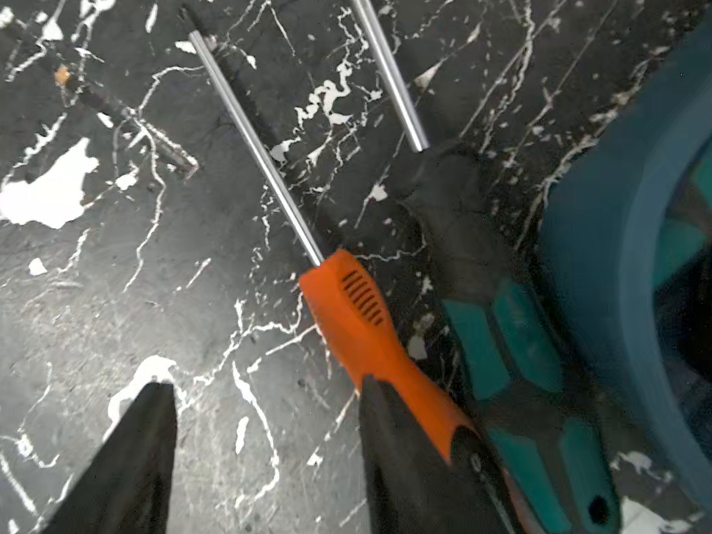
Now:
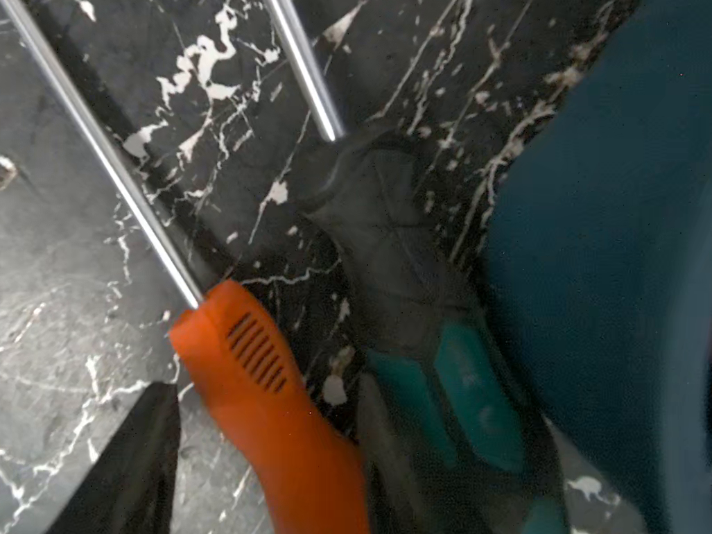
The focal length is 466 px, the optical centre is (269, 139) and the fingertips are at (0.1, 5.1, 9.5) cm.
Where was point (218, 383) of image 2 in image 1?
[331, 320]
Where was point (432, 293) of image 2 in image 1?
[491, 258]
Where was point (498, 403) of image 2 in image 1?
[542, 341]
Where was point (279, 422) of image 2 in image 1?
[376, 348]
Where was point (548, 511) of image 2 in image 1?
[582, 427]
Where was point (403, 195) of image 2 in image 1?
[471, 190]
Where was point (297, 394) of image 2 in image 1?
[390, 333]
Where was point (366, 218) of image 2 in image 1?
[443, 203]
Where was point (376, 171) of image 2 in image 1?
[451, 170]
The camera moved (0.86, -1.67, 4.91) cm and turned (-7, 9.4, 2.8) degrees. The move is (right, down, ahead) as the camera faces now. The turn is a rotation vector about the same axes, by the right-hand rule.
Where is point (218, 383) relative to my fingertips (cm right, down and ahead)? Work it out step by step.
Match in image 1: (331, 320)
Lens distortion: small
Corrected for the turn = (331, 320) rotated by (7, -9.4, -2.8) degrees = (260, 254)
Disparity in y = 254 − 383 = -129 px
Pixels from centre = 254 − 139 = 115 px
Depth = (focal length × move down − pixels from centre × move ahead) ÷ disparity = (466 × (-1.67) − 115 × 4.91) ÷ (-129) = (-778.22 − 564.65) ÷ (-129) = -1342.87 ÷ (-129) = 10.4 cm
Right of the camera ≈ -1.1 cm
Down from the camera ≈ 5.1 cm
From the fingertips = (right, down, depth) − fingertips = (-1.1, 5.1, 10.4) − (0.1, 5.1, 9.5) = (-1.2, 0.0, 0.9) cm
Would the fingertips close on that exact spot? maybe
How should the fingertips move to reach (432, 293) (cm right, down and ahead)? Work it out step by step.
Match in image 1: (491, 258)
Lens distortion: small
Corrected for the turn = (491, 258) rotated by (7, -9.4, -2.8) degrees = (403, 185)
Disparity in y = 185 − 293 = -108 px
Pixels from centre = 185 − 139 = 46 px
Depth = (focal length × move down − pixels from centre × move ahead) ÷ disparity = (466 × (-1.67) − 46 × 4.91) ÷ (-108) = (-778.22 − 225.86) ÷ (-108) = -1004.08 ÷ (-108) = 9.3 cm
Right of the camera ≈ 3.2 cm
Down from the camera ≈ 2.8 cm
From the fingertips = (right, down, depth) − fingertips = (3.2, 2.8, 9.3) − (0.1, 5.1, 9.5) = (3.1, -2.3, -0.2) cm
Would the fingertips close on that exact spot? no
